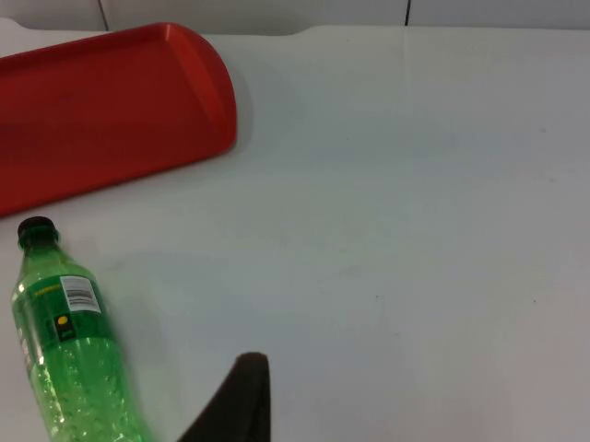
(1) What's the depth of the point at column 446, row 203 in this frame?
Solution: Approximately 53.2 cm.
(2) What's the depth of the point at column 65, row 409 in this frame?
Solution: Approximately 35.9 cm.
(3) What's the depth of the point at column 296, row 140 in this frame?
Solution: Approximately 59.3 cm.
